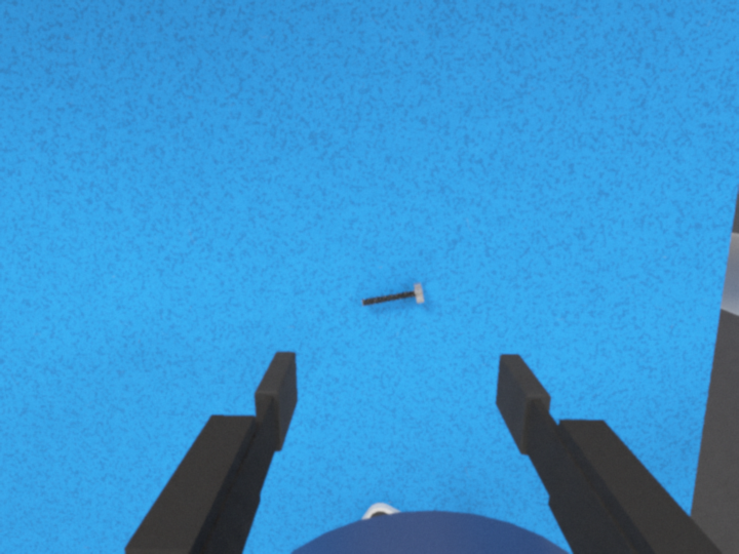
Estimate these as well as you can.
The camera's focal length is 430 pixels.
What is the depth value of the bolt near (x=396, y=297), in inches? 11.9 inches.
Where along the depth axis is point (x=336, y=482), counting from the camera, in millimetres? 350 millimetres.
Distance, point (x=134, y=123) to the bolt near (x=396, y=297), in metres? 0.212 metres.
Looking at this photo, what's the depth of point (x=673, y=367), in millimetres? 316 millimetres.
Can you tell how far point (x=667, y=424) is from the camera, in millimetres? 327 millimetres.
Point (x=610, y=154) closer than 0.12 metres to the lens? No.
